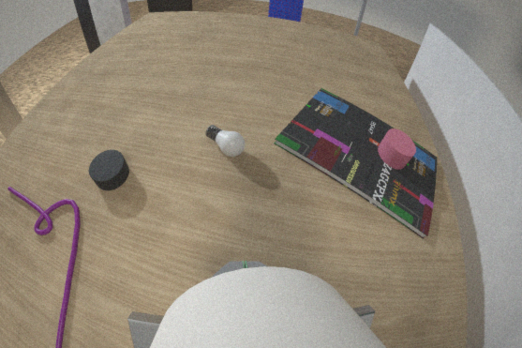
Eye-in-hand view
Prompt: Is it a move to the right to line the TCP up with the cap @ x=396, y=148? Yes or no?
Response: Yes.

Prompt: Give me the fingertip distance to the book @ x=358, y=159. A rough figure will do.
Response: About 22cm.

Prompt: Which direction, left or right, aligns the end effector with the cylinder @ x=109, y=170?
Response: Left.

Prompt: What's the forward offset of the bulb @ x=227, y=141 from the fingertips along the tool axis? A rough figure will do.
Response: About 12cm.

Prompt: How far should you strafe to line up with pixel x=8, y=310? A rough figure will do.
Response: 27cm left.

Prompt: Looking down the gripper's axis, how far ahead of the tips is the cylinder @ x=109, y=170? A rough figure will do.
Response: About 11cm.

